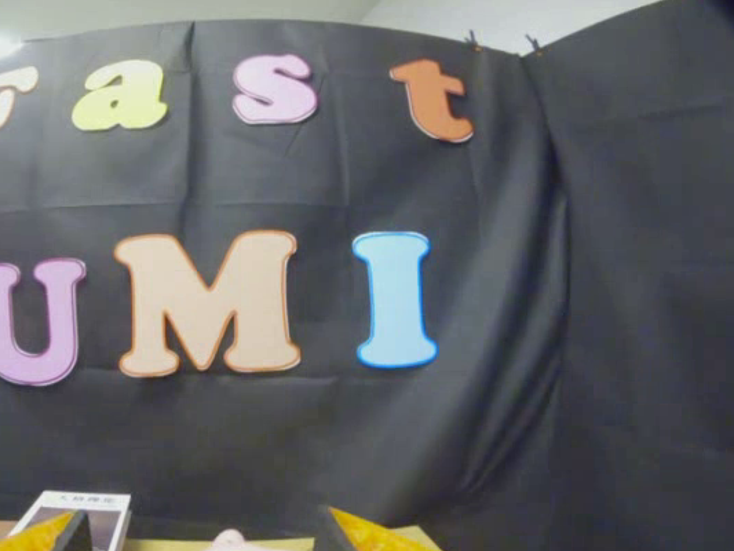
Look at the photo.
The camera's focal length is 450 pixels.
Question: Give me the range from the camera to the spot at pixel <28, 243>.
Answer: It's about 0.805 m away.

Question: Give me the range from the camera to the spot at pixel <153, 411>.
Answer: It's about 0.811 m away.

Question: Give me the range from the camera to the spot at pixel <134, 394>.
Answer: It's about 0.808 m away.

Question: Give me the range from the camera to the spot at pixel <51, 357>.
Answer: It's about 0.776 m away.

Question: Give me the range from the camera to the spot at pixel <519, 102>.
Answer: It's about 1.182 m away.

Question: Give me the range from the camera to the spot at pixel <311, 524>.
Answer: It's about 0.832 m away.

